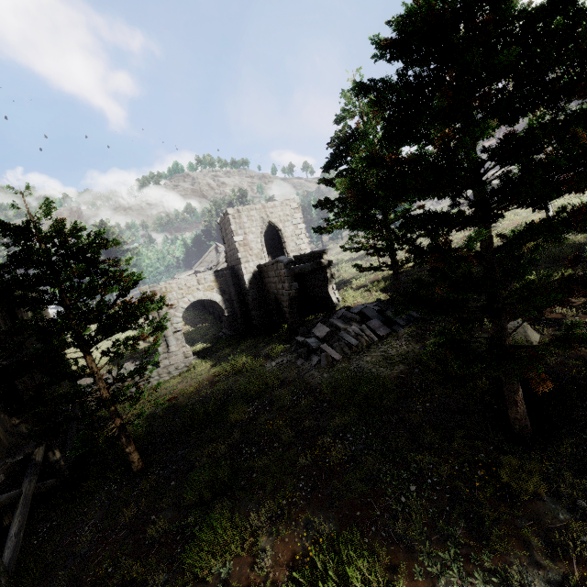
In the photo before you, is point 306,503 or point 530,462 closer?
point 530,462

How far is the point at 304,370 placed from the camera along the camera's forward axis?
13.2 meters

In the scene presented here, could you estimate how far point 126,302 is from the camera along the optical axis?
32.4ft

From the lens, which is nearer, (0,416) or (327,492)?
(327,492)

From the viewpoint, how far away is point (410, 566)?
4859 millimetres

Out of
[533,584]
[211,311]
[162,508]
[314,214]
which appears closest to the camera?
[533,584]

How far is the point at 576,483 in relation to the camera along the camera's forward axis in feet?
16.5

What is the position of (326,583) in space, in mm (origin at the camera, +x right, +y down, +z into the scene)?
(530, 4725, 4777)

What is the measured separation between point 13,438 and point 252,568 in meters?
9.38

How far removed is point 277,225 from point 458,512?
20598mm

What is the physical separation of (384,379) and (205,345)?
19524mm

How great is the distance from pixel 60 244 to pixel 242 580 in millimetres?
9937

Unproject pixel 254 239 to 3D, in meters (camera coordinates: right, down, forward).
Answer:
(-2.99, -4.12, 22.53)

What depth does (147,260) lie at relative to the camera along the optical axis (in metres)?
56.7

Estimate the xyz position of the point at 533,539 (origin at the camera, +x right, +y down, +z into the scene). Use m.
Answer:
(3.73, 3.83, 4.57)

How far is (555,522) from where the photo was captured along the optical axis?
468 centimetres

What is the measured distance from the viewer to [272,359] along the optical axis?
55.1 ft

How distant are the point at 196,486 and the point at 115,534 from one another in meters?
2.53

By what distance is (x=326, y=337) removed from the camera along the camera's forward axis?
1455 cm

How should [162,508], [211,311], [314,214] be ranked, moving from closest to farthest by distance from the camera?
[162,508] < [211,311] < [314,214]

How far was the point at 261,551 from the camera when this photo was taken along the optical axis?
5805 millimetres

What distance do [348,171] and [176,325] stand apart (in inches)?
643

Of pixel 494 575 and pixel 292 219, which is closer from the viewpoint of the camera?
pixel 494 575
